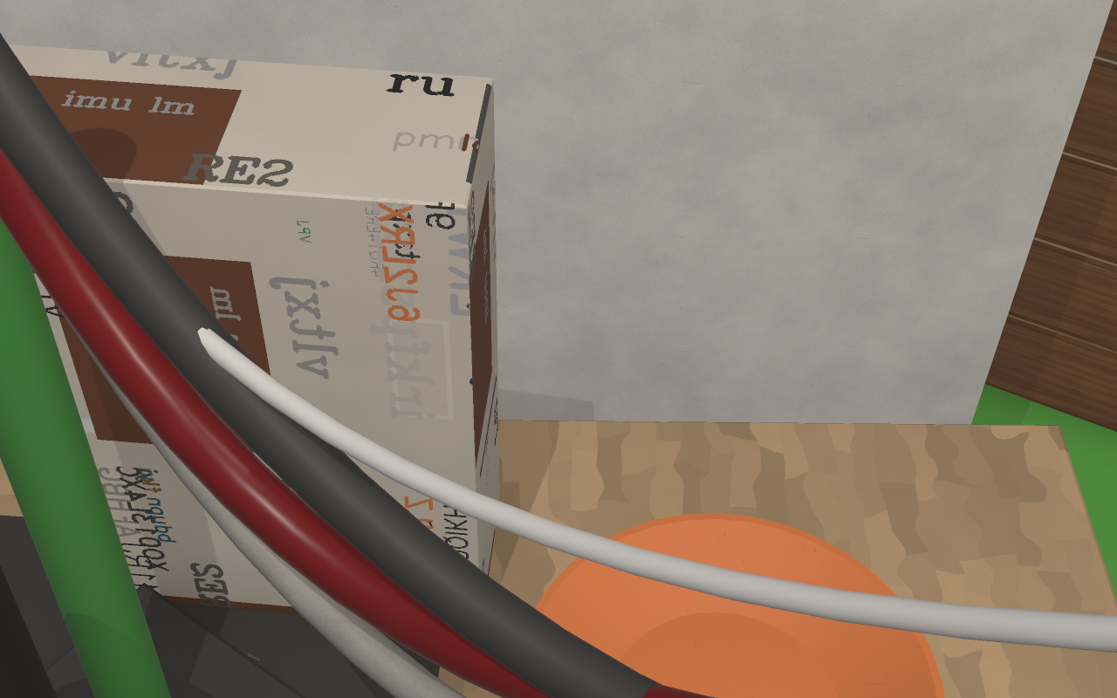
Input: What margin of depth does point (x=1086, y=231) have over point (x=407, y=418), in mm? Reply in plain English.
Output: Along the optical axis, point (x=1086, y=231) is offset behind point (x=407, y=418) by 983 mm.
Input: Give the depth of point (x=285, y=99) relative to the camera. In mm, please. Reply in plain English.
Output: The depth of point (x=285, y=99) is 444 mm.
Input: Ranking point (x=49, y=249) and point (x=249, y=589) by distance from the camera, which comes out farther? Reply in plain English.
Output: Of point (x=49, y=249) and point (x=249, y=589), the one farther from the camera is point (x=249, y=589).
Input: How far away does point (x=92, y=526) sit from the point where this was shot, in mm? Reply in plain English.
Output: The z-distance from the camera to point (x=92, y=526) is 425 mm.
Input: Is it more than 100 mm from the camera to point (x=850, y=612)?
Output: yes
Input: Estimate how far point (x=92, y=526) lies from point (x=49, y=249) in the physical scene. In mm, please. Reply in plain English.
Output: Point (x=92, y=526) lies at a distance from point (x=49, y=249) of about 130 mm.
